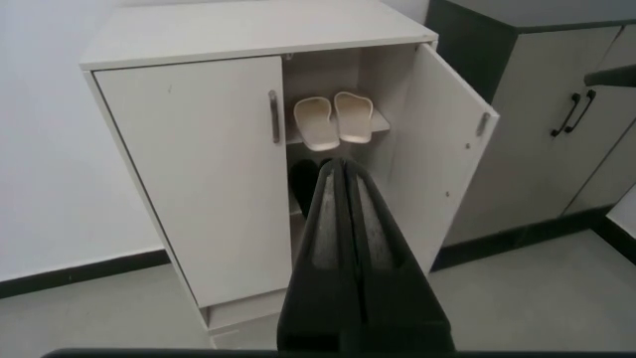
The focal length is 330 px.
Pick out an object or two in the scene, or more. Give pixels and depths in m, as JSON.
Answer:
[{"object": "door", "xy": [443, 148], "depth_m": 0.465}]

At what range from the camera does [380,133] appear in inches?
26.06

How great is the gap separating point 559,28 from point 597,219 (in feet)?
2.973

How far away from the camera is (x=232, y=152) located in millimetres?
475

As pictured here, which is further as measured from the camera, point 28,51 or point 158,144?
point 28,51

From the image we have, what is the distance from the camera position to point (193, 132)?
43.6 centimetres

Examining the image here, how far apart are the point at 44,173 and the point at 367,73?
0.708m

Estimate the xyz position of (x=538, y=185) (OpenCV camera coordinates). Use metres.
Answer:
(0.581, 0.007, 0.856)

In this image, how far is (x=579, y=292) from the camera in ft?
3.165

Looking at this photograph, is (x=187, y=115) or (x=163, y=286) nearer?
(x=187, y=115)

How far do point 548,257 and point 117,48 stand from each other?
123.8 cm

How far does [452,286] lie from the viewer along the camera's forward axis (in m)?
0.954

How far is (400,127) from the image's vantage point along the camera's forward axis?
577 mm

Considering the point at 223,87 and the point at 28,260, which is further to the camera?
the point at 28,260

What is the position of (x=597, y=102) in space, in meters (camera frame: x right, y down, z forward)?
(0.605, -0.172, 0.701)

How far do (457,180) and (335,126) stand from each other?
0.776 ft

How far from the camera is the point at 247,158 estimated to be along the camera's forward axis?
1.608ft

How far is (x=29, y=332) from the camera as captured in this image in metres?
0.801
